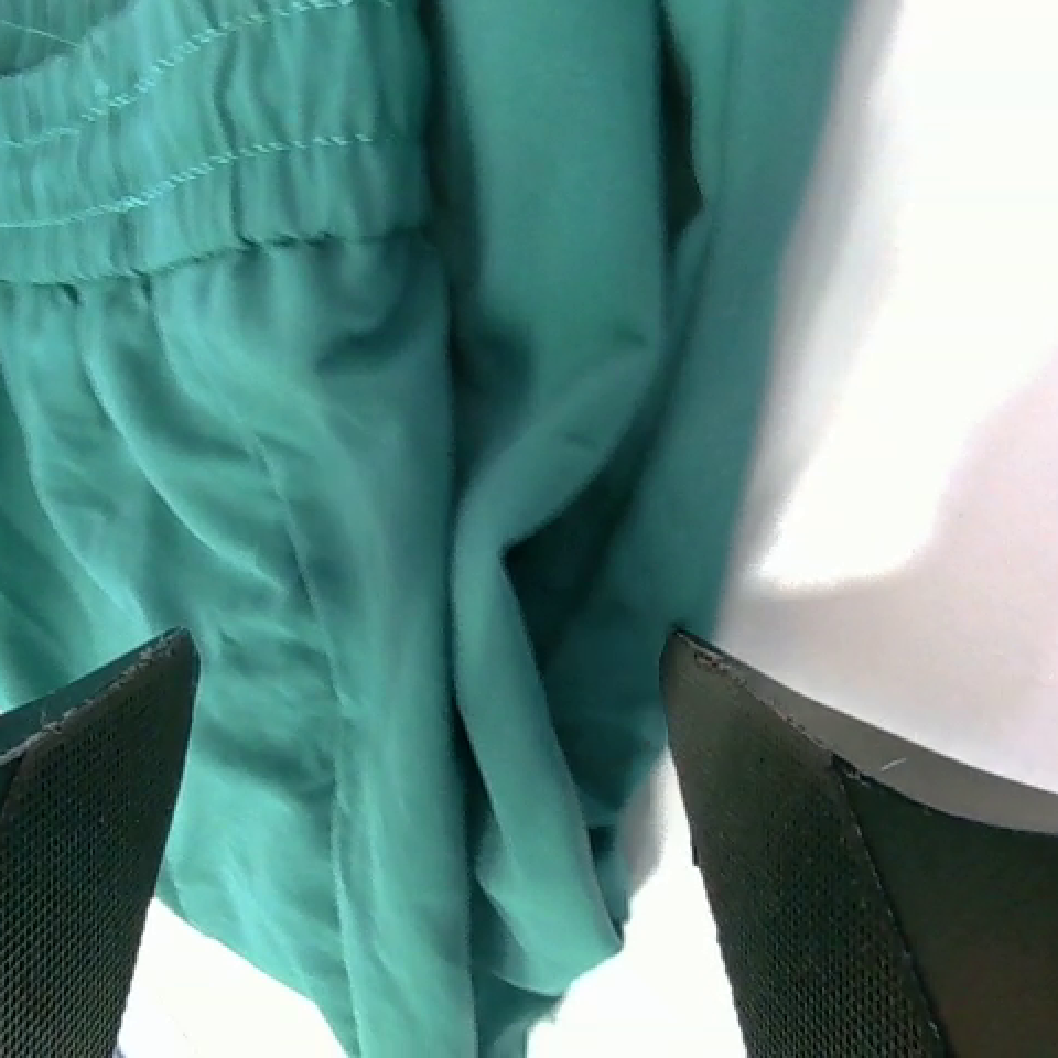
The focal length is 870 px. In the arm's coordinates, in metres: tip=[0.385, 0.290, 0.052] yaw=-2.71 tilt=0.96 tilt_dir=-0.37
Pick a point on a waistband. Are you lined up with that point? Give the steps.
Waistband: at (197, 131)
Spot straight below the gripper: (424, 632)
Error right in the image ≈ -0.029 m
Error up in the image ≈ 0.082 m
Image right, in the arm's axes = (cos(yaw), sin(yaw)) = (cos(-2.71), sin(-2.71)) = (-0.908, -0.418)
Image up, in the arm's axes = (-sin(yaw), cos(yaw)) = (0.418, -0.908)
Move = error right * image right + error up * image up = -0.029 * (-0.908, -0.418) + 0.082 * (0.418, -0.908) = (0.061, -0.062) m
Goal = tip + move = (0.385, 0.290) + (0.061, -0.062) = (0.446, 0.228) m
Distance to move = sqrt(0.061^2 + (-0.062)^2) = 0.087 m
Lined up (within 0.02 m)? 0.087 >= 0.02, so no
